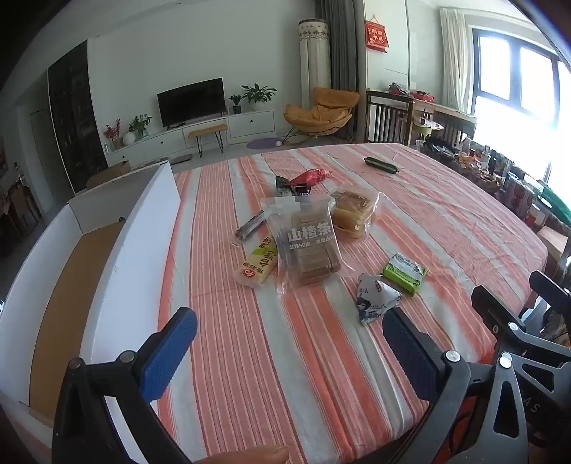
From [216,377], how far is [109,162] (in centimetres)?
320.1

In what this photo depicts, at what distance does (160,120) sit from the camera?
2146mm

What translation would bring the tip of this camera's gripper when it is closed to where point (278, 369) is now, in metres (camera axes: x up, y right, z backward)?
(-0.084, -0.009, -0.056)

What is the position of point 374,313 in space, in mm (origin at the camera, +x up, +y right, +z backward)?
(-74, 93, -219)

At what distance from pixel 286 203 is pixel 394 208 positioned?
22.5cm

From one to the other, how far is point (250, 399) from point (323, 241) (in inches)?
7.77

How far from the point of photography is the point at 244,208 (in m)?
0.407

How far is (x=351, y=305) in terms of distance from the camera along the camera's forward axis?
0.239 m

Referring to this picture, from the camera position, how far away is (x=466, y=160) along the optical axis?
2.145ft

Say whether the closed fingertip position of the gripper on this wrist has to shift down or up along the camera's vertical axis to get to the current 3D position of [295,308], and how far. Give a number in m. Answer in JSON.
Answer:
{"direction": "down", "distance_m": 0.037}

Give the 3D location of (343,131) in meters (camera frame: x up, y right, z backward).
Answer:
(1.374, 0.662, -2.354)

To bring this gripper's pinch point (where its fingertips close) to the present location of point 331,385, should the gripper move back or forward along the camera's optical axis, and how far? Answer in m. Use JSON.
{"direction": "forward", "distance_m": 0.040}

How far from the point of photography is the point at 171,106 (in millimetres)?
2063

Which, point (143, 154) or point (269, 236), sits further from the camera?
point (143, 154)

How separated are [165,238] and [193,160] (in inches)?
93.08

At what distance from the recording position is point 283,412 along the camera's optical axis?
15.3cm

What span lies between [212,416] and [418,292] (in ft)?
0.888

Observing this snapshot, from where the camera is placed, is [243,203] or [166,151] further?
[166,151]

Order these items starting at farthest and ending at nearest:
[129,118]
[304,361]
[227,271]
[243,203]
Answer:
[129,118], [243,203], [227,271], [304,361]

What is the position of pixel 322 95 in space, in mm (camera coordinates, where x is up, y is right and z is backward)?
(1757, 400, -2137)

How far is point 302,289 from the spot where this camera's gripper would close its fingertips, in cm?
13.2

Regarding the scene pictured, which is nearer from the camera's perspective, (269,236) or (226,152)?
(269,236)

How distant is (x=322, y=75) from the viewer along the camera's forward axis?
6.892 feet

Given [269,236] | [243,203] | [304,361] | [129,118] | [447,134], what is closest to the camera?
[304,361]

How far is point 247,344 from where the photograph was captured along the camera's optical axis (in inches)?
8.18

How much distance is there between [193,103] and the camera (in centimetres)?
214.7

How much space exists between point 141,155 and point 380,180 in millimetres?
2877
